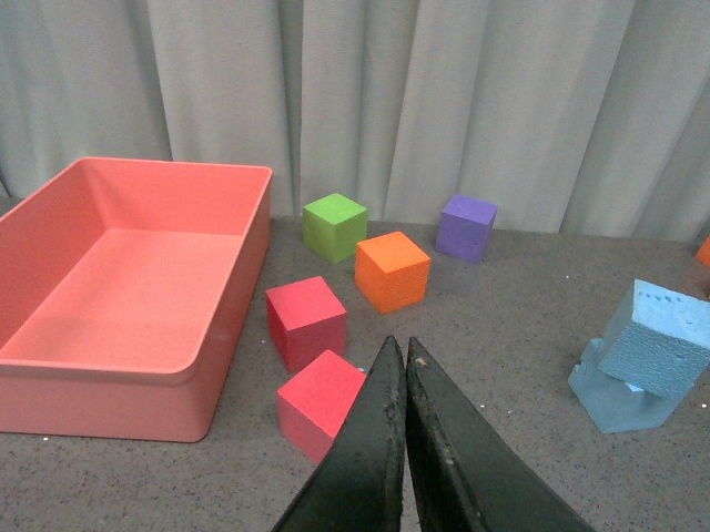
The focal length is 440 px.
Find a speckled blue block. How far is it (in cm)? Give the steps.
Pixel: (657, 335)
Opposite edges: (643, 388), (675, 291)
Size in pixels = √((675 - 643)² + (388 - 291)²) = 102 px
Real size ≈ 8.2 cm
Depth = focal length × real size / size in pixels = 440 × 8.2 / 102 = 35.4 cm
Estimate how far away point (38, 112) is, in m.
0.606
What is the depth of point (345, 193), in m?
0.641
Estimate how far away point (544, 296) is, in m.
0.540
